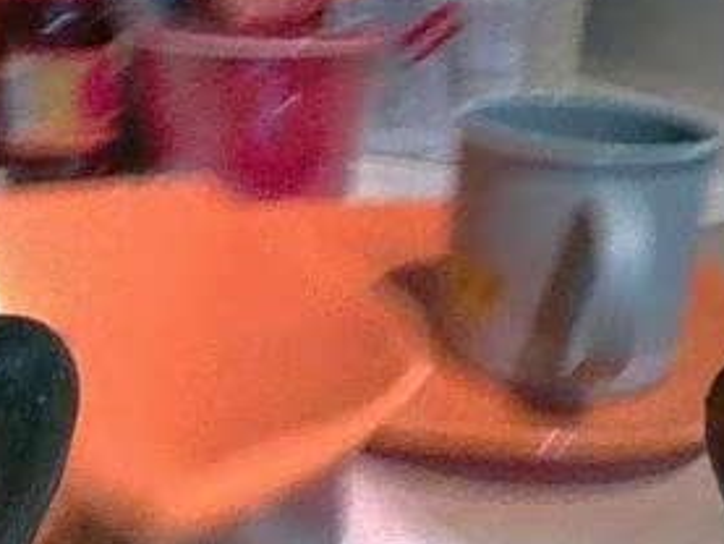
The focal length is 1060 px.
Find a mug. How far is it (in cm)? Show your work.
Location: (581, 189)
Edge pixels: (454, 229), (691, 272)
Size in pixels = √((691 − 454)² + (272 − 229)²) = 241 px
True size ≈ 7.3 cm
Depth = focal length × true size ÷ size in pixels = 1060 × 7.3 ÷ 241 = 32.1 cm
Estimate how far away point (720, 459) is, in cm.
9.8
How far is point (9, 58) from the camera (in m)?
0.501
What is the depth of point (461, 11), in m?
0.562
